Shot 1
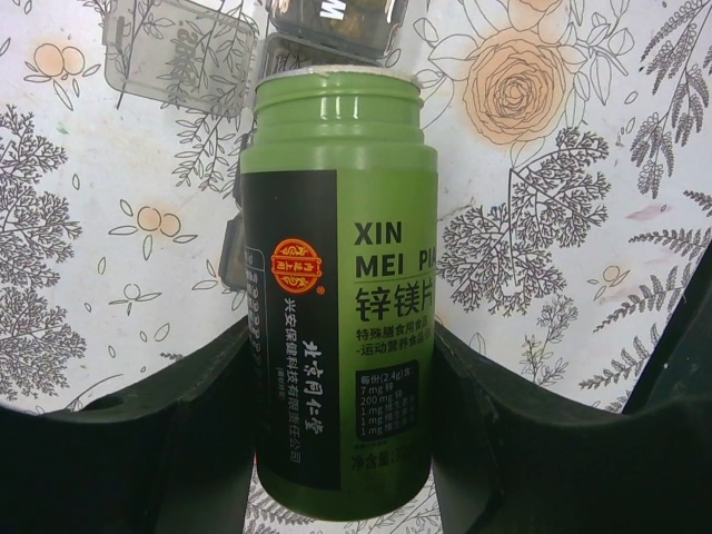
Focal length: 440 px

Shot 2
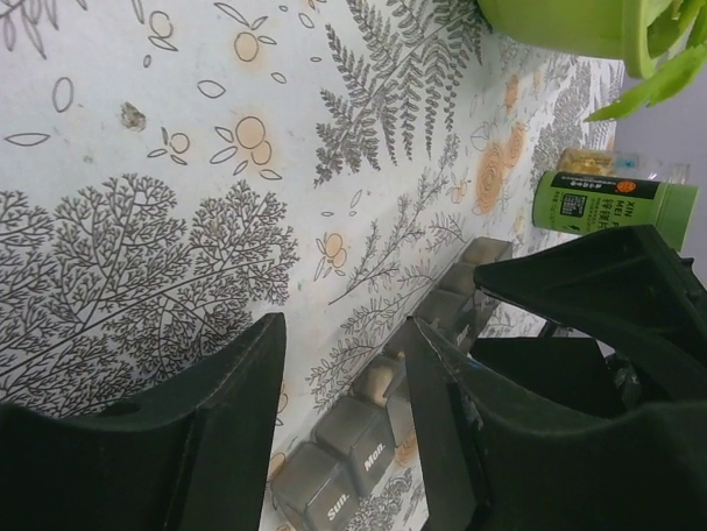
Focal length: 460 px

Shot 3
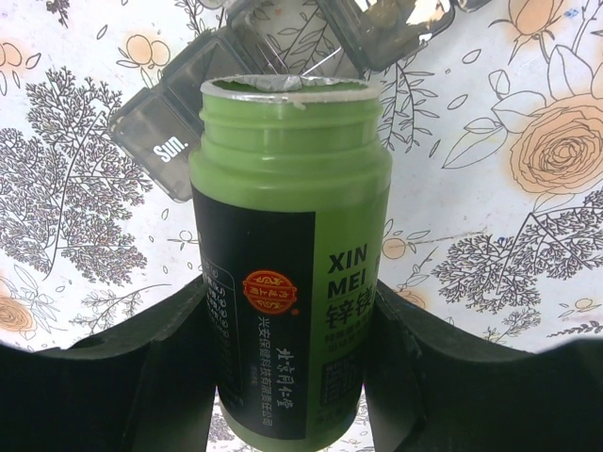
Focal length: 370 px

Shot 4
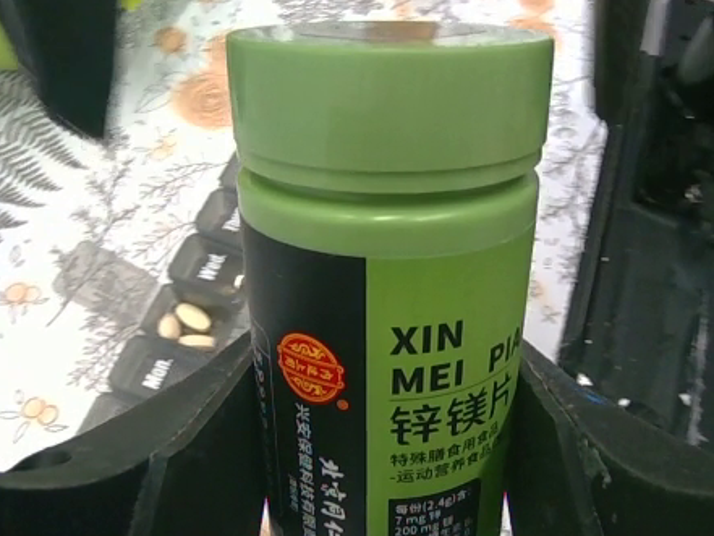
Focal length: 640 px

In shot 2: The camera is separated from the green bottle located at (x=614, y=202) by 13 in.
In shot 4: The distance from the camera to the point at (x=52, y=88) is 4 in.
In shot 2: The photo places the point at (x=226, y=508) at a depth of 3 in.
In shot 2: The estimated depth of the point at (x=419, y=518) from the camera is 13 in.
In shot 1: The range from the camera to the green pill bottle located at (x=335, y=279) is 4 in.
